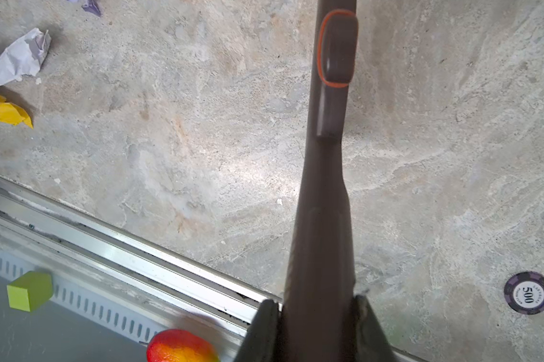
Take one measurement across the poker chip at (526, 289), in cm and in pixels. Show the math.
Real size ≈ 4.0 cm
Edge pixels: (518, 273), (538, 312)
Size in pixels = √((538 - 518)² + (312 - 273)²) = 44 px
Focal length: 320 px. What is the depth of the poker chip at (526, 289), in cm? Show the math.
Depth = focal length × real size / size in pixels = 320 × 4.0 / 44 = 29.1 cm
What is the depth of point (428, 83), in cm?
28.7
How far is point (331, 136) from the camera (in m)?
0.139
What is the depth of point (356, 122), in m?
0.306
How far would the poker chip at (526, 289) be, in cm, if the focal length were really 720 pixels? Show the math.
Depth = focal length × real size / size in pixels = 720 × 4.0 / 44 = 65.5 cm
